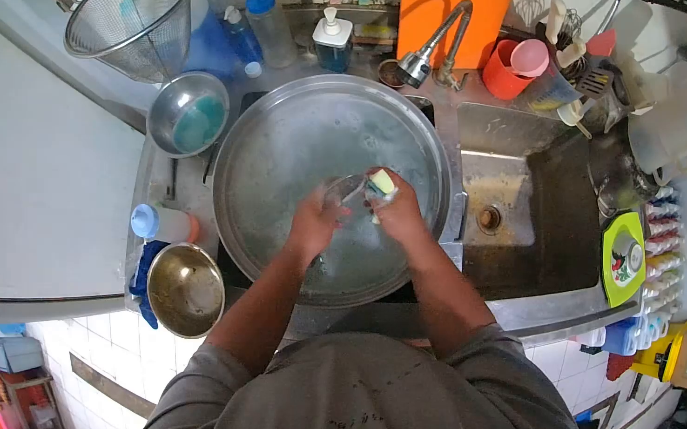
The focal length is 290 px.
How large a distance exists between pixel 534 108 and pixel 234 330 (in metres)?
0.81

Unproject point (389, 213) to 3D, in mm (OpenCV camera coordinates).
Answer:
(73, -1, 453)

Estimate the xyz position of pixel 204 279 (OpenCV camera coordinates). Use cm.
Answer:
(-29.7, 14.6, 55.5)

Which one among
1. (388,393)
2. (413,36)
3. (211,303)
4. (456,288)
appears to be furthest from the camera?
(211,303)

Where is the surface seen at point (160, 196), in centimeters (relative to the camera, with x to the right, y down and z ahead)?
(-43.4, -3.5, 57.7)

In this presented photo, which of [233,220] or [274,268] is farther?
[233,220]

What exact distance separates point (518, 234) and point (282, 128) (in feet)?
2.64

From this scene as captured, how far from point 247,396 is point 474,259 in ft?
2.54

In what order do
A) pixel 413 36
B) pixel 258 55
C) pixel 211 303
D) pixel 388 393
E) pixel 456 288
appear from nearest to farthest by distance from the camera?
pixel 388 393 → pixel 456 288 → pixel 413 36 → pixel 211 303 → pixel 258 55

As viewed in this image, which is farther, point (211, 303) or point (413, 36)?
point (211, 303)

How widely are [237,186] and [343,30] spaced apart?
401 mm

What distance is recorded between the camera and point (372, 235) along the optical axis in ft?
1.86

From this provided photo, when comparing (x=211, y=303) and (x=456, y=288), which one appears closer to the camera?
(x=456, y=288)

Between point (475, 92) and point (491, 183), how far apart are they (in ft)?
1.22

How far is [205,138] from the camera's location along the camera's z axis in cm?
58.5

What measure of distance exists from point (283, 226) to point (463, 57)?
2.049 ft

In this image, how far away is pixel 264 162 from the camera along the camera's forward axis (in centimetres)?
58.6

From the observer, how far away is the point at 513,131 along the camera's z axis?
28.49 inches

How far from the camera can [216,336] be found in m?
0.35

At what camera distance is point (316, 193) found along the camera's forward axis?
46.2cm

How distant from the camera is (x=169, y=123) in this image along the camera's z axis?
1.850ft

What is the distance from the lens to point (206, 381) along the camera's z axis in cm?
26.6

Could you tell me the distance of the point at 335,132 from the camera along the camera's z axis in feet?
1.96
